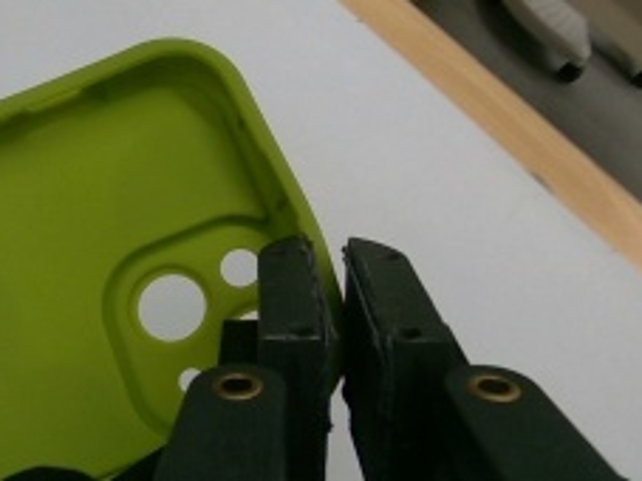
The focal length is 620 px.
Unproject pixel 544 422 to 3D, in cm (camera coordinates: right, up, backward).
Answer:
(2.2, -1.8, -6.3)

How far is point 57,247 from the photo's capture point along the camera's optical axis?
9.5 centimetres

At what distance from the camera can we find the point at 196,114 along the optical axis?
102mm

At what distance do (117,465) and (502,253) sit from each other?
0.859ft

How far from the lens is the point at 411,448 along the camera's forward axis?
7.7 centimetres

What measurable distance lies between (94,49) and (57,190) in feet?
0.685

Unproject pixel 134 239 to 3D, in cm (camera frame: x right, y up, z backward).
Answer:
(-3.0, 0.0, -9.6)

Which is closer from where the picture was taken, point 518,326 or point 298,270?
point 298,270

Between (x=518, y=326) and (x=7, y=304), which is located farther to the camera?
(x=518, y=326)

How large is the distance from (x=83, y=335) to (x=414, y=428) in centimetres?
5.1

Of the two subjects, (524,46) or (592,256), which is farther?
(524,46)

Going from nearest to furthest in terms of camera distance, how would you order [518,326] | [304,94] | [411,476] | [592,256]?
[411,476] < [518,326] < [304,94] < [592,256]

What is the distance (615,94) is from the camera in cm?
188.0

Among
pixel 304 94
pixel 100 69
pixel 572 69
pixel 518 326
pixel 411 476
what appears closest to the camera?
pixel 411 476

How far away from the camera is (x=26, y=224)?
0.095m

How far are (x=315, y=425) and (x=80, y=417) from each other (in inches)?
1.55

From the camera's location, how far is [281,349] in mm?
73

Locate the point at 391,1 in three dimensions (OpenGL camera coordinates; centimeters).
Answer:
(5.0, 17.3, -45.3)

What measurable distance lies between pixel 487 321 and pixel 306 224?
21.2cm

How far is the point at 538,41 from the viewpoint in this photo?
1881mm

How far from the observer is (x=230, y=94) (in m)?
0.099

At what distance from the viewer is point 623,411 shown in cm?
29.2

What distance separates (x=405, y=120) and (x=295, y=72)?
0.218ft
